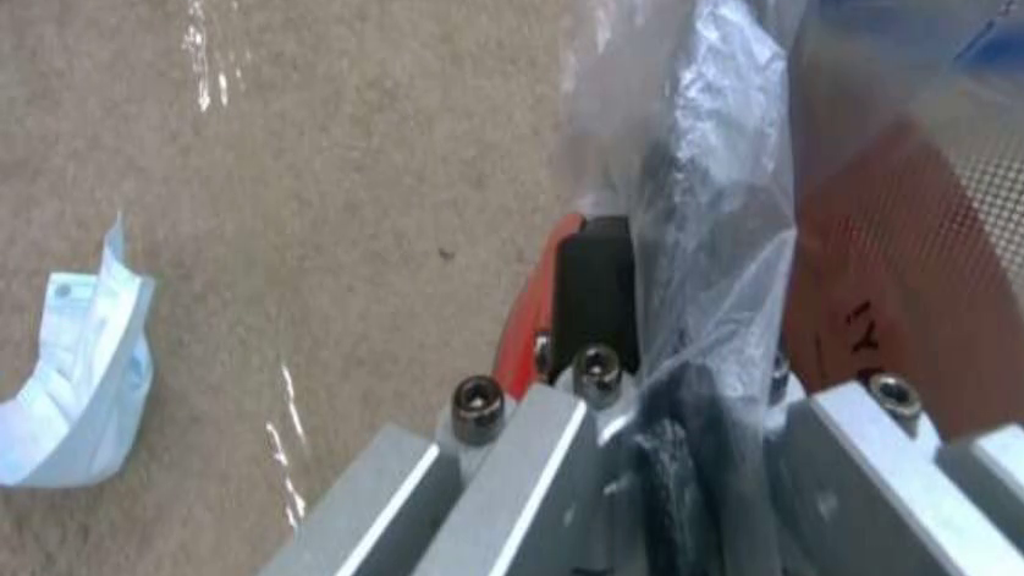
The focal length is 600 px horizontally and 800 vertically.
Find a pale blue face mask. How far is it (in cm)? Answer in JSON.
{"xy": [75, 372], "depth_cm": 34.0}
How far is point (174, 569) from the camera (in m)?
0.353
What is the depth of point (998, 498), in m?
0.071
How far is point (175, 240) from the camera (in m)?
0.395
